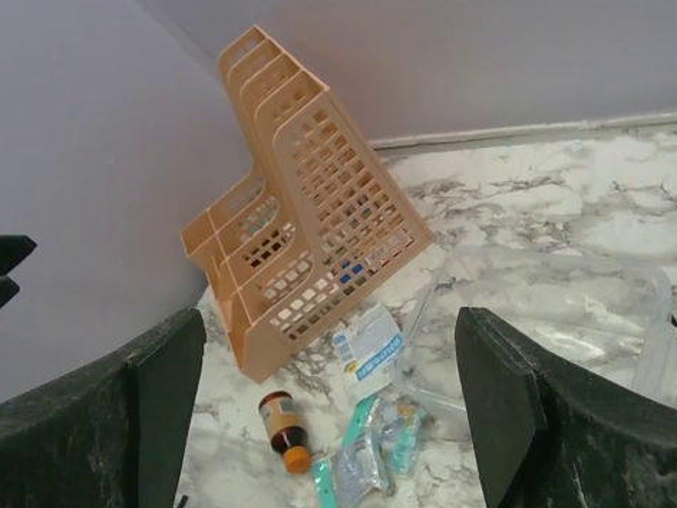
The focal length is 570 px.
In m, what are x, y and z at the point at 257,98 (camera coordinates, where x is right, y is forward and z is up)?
(-0.105, 0.738, 0.203)

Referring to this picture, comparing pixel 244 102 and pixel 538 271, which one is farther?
pixel 244 102

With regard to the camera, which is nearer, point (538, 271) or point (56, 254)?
point (538, 271)

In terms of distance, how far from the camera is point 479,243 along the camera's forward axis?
0.72 meters

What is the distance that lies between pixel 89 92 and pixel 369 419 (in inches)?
25.18

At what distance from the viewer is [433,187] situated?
2.741 ft

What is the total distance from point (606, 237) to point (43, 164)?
2.499 feet

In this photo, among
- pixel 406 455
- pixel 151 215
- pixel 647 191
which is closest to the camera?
pixel 406 455

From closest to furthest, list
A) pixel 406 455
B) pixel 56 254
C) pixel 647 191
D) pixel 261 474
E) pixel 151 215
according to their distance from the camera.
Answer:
pixel 406 455, pixel 647 191, pixel 261 474, pixel 56 254, pixel 151 215

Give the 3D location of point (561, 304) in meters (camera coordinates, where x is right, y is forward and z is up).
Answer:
(0.244, 0.610, -0.056)

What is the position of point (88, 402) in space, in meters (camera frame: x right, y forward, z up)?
(-0.038, 0.086, -0.022)

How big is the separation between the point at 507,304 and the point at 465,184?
221mm

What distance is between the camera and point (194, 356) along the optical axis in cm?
14.1

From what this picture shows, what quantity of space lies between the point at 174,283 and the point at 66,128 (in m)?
0.30

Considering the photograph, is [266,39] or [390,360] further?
[266,39]

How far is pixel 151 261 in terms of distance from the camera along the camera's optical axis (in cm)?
95.3

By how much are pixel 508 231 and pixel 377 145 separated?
33.6cm

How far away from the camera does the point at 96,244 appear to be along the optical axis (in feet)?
2.90

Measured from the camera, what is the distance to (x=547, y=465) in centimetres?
8.5

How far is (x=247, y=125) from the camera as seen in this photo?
0.80m

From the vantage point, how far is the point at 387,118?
0.93 m

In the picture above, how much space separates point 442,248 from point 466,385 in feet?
2.06

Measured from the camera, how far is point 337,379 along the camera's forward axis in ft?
2.36
